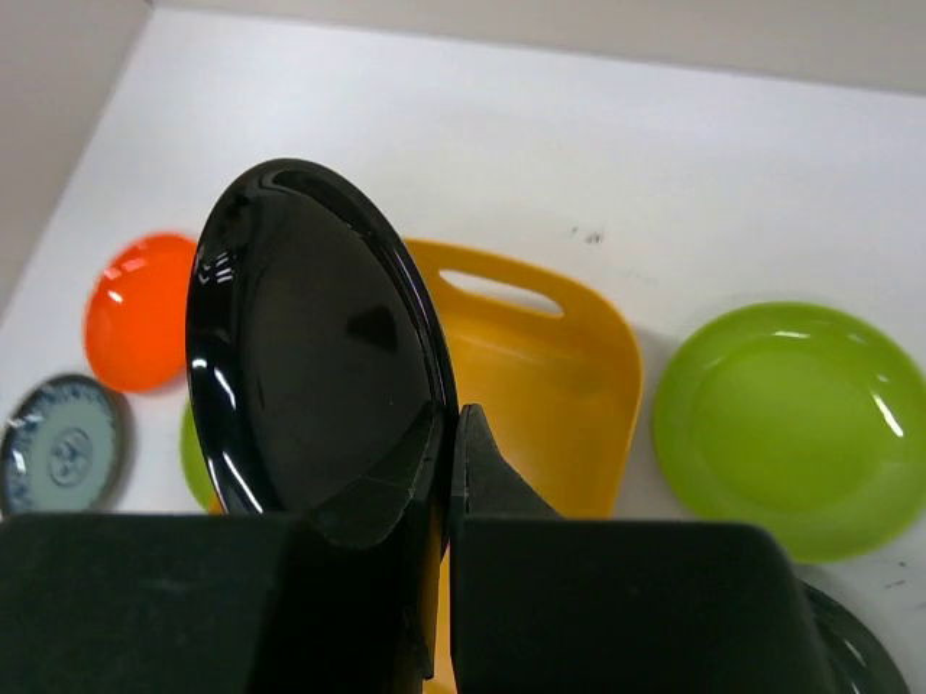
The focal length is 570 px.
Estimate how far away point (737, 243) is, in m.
0.377
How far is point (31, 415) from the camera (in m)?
0.538
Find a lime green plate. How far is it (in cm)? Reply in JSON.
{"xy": [789, 418], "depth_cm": 34.0}
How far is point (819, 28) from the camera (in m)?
0.341
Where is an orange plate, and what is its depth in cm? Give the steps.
Location: (136, 307)
Edges: (129, 390), (144, 238)
Apparent size = √((144 − 129)² + (390 − 238)²) = 153 px
Real size ≈ 14.5 cm
Distance = focal length × real size ÷ apparent size = 570 × 14.5 ÷ 153 = 54.0 cm
